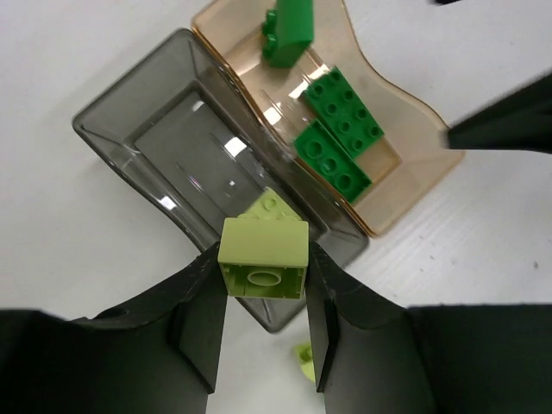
**Question:** In the robot's view, is the bright dark green plastic brick located at (330, 95) wider than 70 mm? (Y/N)
**Answer:** N.

**Question:** For the dark green lego located at (288, 28) to reach the location of the bright dark green plastic brick located at (330, 95), what distances along the camera's left/right, up/down and forward/back are needed?
**Answer:** Right 31 mm, down 27 mm, forward 39 mm.

